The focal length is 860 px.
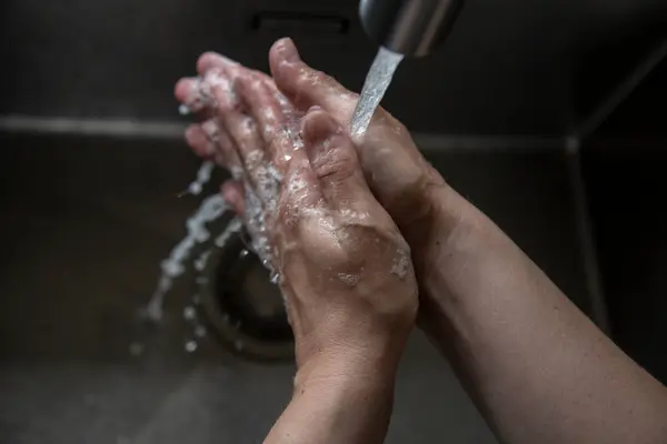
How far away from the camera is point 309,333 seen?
0.63 metres

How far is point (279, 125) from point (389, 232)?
0.18m

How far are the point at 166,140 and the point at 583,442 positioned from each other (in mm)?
602

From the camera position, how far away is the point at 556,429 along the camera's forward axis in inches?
24.0

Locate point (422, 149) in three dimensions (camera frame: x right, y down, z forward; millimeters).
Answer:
(110, -89, 1051)

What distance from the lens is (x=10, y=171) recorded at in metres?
0.97

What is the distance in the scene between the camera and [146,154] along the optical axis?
3.27ft

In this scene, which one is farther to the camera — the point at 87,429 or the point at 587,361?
the point at 87,429

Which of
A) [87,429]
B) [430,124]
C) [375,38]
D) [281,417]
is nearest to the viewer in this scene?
[375,38]

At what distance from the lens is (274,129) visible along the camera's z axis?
76 cm

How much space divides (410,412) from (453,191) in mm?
314

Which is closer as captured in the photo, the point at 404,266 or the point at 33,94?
the point at 404,266

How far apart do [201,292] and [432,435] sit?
296mm

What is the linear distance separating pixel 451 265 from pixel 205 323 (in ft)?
1.15

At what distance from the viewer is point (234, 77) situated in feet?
2.66

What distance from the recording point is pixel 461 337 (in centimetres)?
68

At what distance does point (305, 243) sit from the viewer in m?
0.65

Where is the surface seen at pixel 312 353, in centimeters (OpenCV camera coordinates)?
(-1, 9, 62)

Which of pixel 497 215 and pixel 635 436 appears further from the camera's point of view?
pixel 497 215

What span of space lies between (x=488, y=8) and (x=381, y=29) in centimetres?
48

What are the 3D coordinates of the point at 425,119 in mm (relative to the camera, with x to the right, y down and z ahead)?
(110, -123, 1025)

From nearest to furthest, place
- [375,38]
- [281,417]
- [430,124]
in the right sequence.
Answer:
1. [375,38]
2. [281,417]
3. [430,124]

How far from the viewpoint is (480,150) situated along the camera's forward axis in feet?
3.49
